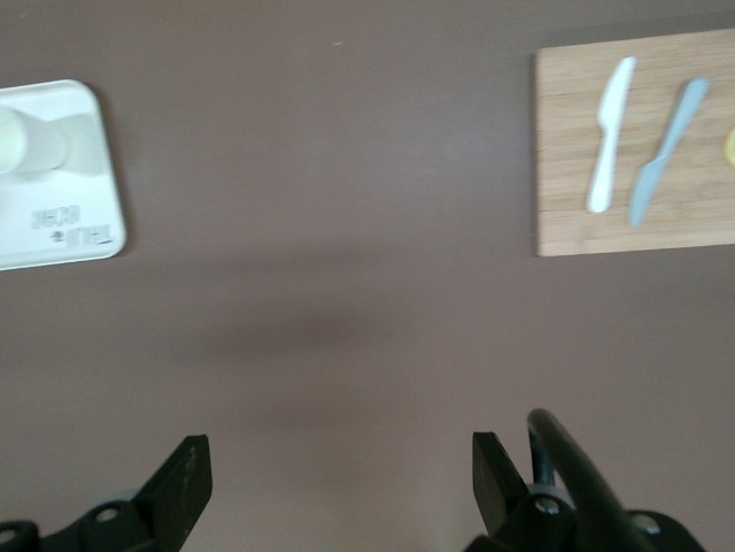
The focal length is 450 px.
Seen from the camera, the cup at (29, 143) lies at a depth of 539 millimetres.
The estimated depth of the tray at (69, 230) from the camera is 578 millimetres.
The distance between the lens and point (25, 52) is 542 millimetres.
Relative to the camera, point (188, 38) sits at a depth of 529 millimetres.
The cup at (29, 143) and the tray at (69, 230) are 112 millimetres apart.
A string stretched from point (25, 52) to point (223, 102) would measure 251 millimetres.
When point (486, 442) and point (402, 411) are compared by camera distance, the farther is point (402, 411).
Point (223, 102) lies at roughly 541 millimetres from the camera.
